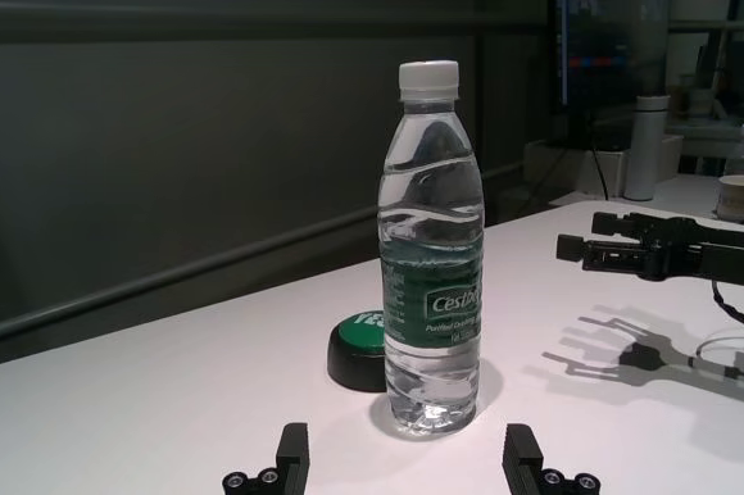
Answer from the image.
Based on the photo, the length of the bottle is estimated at 23.1 cm.
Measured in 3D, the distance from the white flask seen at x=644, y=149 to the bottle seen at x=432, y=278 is 101.1 cm.
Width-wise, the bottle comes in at 6.1 cm.
